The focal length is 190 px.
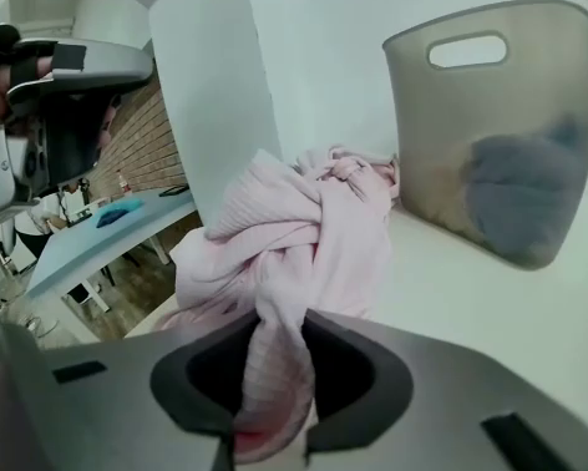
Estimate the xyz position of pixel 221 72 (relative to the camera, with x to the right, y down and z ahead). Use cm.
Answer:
(-16.2, -36.7, 31.9)

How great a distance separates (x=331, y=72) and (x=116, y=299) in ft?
7.360

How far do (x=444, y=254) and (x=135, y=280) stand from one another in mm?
2228

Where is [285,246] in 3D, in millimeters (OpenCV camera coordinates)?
(-5, 7, 119)

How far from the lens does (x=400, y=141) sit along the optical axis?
0.700 feet

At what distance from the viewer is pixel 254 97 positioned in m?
0.326

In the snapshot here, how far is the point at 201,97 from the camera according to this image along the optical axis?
14.81 inches

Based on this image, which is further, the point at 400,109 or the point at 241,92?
the point at 241,92

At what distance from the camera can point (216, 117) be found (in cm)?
39.2

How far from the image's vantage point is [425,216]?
0.225 m

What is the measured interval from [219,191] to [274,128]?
0.892 feet

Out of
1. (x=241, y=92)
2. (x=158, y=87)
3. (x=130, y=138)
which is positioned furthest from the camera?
(x=130, y=138)

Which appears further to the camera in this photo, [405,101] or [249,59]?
[249,59]

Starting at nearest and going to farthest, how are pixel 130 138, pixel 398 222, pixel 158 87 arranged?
pixel 398 222, pixel 158 87, pixel 130 138

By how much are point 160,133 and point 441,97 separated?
116.3cm

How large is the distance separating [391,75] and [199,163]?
20.82 inches

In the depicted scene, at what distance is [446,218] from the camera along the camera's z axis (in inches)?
7.80

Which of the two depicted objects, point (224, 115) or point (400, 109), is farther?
point (224, 115)

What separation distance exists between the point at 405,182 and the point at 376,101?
11.87 inches

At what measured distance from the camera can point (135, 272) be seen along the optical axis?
1617 millimetres

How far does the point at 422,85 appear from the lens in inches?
5.71

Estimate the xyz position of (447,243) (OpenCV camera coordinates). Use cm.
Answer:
(17.9, 1.2, 18.7)

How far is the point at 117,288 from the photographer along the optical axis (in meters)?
1.431
